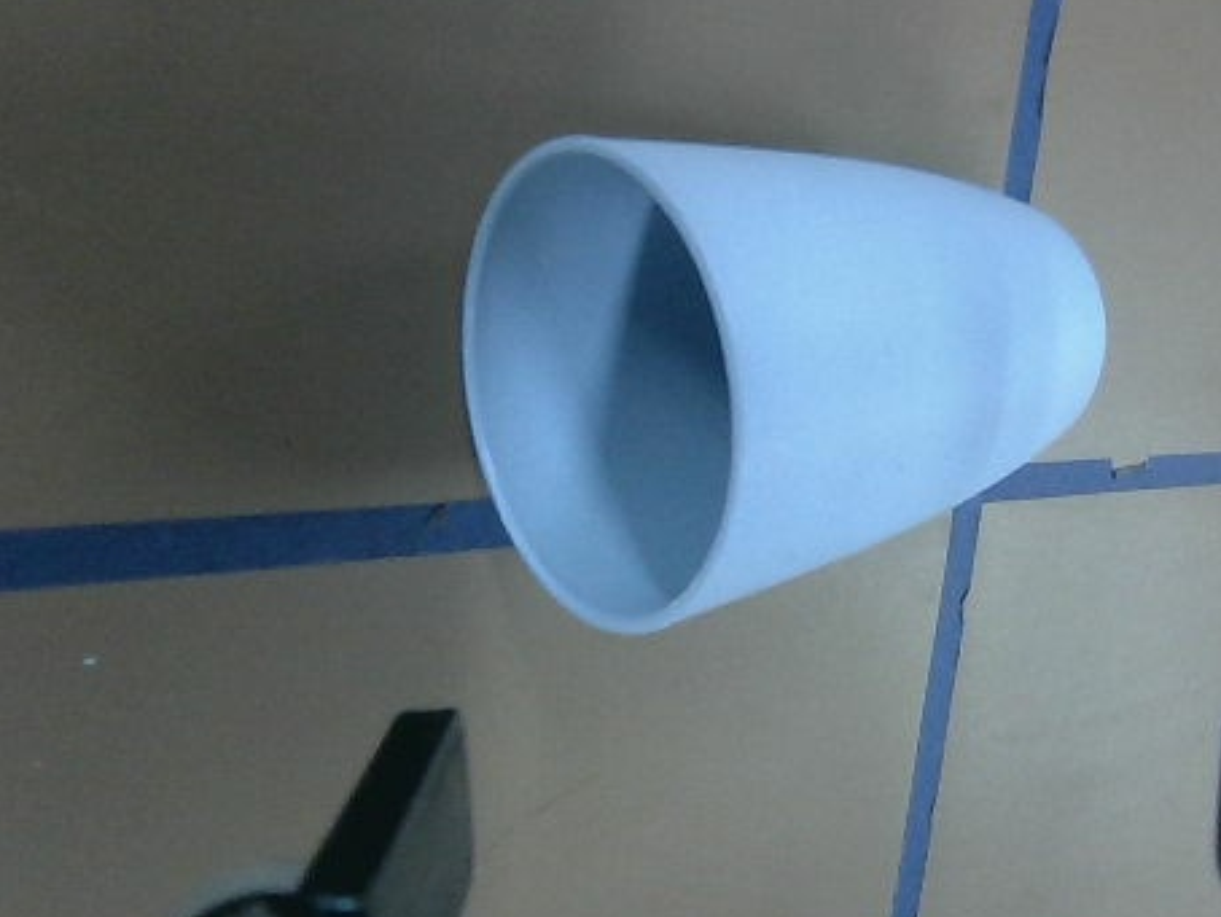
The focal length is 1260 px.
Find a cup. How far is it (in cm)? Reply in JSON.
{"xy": [749, 361], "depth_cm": 17.3}
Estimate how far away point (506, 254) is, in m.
0.22
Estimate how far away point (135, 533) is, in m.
0.20
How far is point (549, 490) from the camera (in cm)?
22.2
